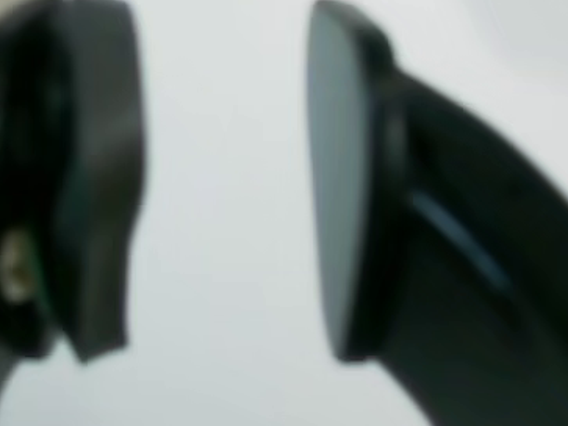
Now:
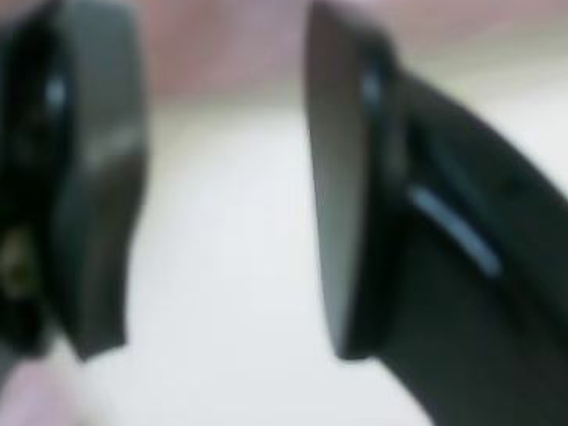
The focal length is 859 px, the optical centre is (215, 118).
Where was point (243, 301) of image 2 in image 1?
out of view
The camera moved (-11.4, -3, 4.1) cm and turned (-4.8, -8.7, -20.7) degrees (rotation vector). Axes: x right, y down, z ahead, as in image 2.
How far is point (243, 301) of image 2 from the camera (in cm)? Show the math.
Match in image 1: out of view, so can't triangulate
Depth by eye ≈ 21.0 cm
